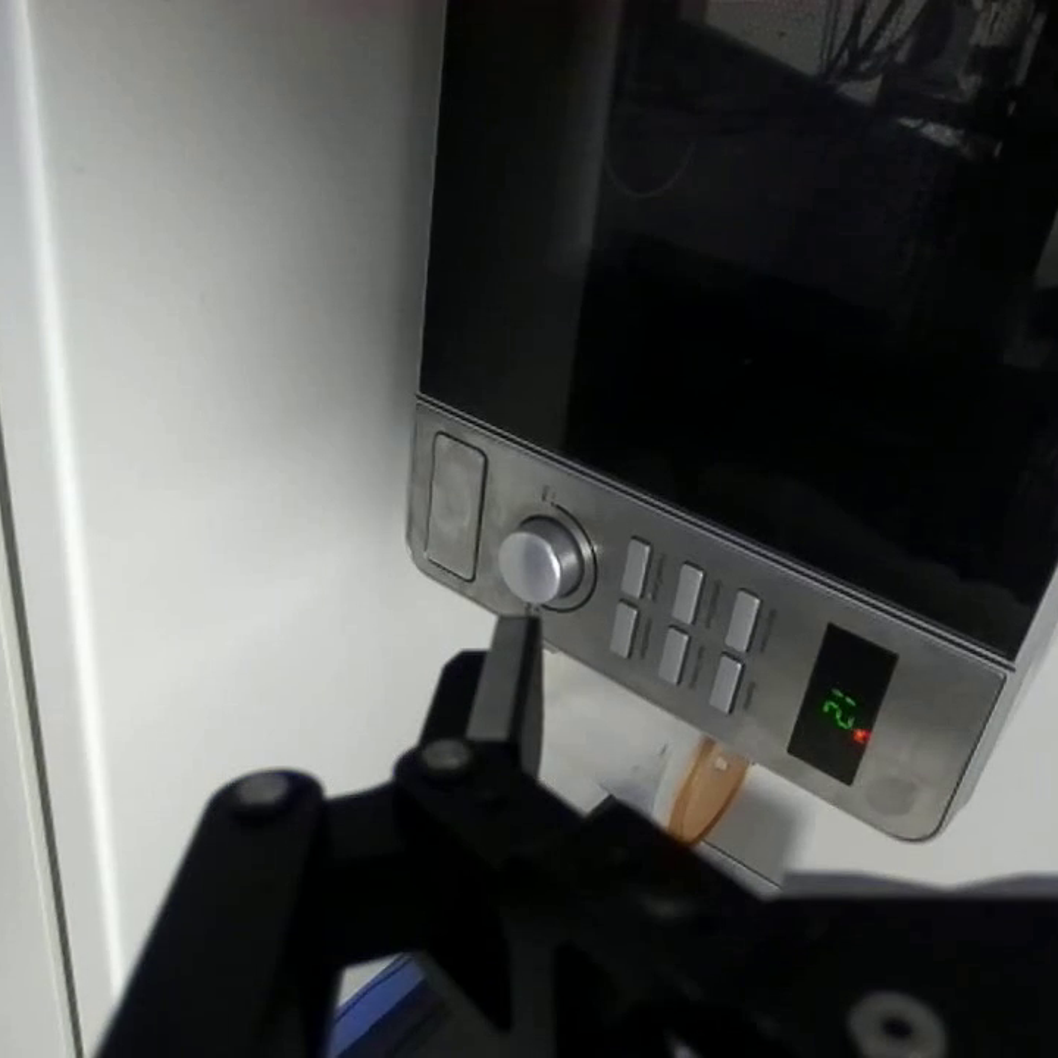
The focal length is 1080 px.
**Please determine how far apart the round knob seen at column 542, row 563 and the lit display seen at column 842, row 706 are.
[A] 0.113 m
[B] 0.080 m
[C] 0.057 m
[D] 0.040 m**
[A] 0.113 m

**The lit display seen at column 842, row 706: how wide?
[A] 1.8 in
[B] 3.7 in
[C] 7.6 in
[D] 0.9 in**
[D] 0.9 in

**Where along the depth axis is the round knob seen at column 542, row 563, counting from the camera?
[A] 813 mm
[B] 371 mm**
[B] 371 mm

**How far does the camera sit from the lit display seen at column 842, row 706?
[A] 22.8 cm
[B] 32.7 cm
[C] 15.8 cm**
[B] 32.7 cm

